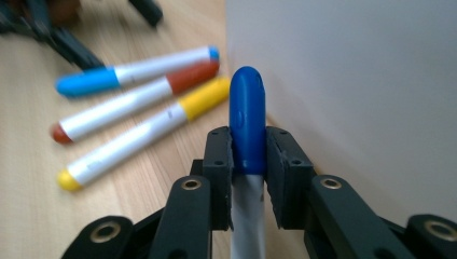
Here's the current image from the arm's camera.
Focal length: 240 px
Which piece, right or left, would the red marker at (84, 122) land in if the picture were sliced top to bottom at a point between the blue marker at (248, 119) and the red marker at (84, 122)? left
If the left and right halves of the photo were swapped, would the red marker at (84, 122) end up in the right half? yes
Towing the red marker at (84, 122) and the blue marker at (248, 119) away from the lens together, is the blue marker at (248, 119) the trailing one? yes
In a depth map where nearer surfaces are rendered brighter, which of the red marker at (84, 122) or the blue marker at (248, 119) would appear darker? the red marker
